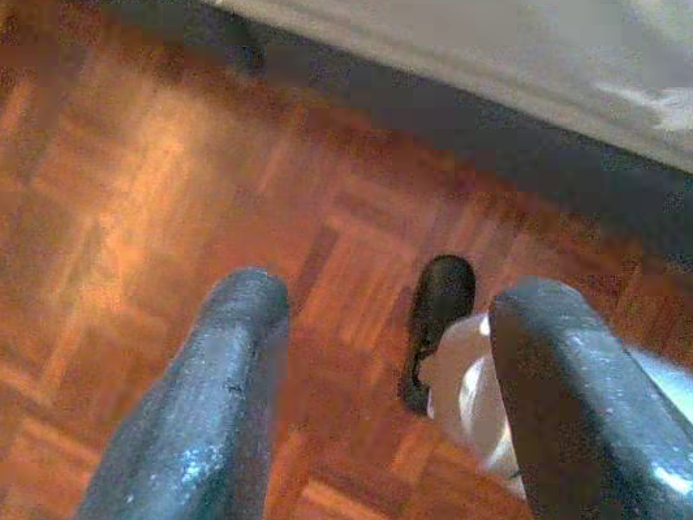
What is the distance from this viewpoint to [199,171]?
68.9cm

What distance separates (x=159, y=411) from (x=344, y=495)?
69.6 cm

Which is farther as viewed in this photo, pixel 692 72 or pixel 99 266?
pixel 99 266

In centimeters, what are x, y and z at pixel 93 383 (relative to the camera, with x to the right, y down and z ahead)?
(-34.3, 16.8, 70.0)

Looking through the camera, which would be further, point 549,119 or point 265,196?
point 265,196

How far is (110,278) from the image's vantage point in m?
0.696

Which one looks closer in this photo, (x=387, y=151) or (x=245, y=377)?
(x=245, y=377)

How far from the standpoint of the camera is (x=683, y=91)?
331mm

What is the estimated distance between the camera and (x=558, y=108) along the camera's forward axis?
40.2 cm

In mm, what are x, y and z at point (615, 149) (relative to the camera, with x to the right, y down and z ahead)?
(221, -91, 423)

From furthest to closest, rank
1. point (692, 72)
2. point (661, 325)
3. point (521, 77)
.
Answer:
point (661, 325)
point (521, 77)
point (692, 72)

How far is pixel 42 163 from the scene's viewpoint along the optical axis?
2.283 feet

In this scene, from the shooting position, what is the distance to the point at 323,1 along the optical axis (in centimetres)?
39.8

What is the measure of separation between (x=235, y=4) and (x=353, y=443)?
53.1 centimetres

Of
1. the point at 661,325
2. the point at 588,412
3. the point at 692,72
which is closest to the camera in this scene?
the point at 588,412

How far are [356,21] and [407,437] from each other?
51.0 centimetres

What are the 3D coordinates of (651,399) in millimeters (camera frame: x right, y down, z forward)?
(38, 17, 63)

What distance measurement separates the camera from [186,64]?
68.6cm

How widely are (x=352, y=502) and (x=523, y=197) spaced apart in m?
0.465

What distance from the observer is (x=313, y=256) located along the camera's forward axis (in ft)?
2.250

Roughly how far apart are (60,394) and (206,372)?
75.5 centimetres

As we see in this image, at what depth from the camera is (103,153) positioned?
692 millimetres

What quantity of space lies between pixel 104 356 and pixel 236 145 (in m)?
0.334
